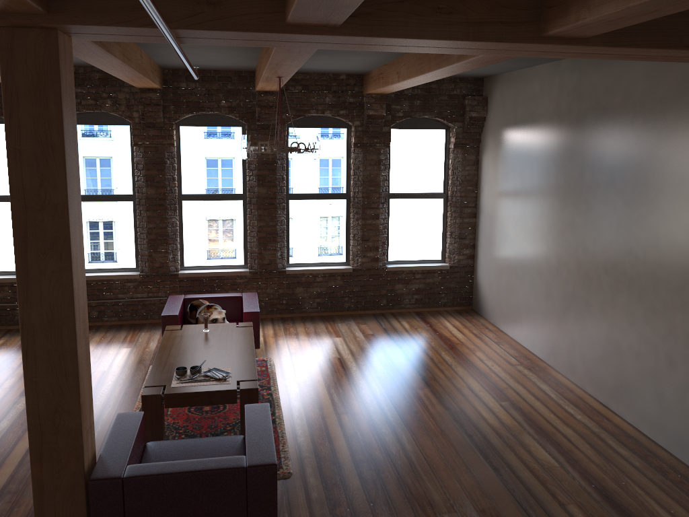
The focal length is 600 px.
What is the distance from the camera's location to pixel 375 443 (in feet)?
16.4

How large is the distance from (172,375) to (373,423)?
182 centimetres

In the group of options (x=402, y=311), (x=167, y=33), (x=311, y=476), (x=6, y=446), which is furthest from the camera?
(x=402, y=311)

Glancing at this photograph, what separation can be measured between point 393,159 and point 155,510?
240 inches

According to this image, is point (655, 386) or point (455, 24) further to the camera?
point (655, 386)

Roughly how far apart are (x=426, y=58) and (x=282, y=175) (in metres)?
3.31

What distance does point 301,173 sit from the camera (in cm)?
843

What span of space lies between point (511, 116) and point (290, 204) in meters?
3.21

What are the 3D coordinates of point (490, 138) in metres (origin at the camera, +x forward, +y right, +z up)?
(8.28, 2.02, 1.29)

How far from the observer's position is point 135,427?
4.00m

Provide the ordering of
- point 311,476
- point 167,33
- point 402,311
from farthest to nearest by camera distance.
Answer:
point 402,311 → point 311,476 → point 167,33

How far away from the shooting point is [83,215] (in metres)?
7.97

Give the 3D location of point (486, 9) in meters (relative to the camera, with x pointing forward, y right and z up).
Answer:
(3.37, 0.80, 1.25)

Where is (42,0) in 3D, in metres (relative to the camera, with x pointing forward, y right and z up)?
(2.87, -1.45, 1.11)

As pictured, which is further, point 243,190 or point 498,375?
point 243,190

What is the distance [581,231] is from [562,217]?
38 centimetres

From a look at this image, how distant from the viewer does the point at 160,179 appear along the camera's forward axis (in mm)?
7915

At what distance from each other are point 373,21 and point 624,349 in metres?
3.96

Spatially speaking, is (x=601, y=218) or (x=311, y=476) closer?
(x=311, y=476)

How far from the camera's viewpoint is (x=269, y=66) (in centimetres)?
503

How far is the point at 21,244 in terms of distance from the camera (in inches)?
127

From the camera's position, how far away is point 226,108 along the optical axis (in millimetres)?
7879

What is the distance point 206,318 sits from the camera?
610 centimetres
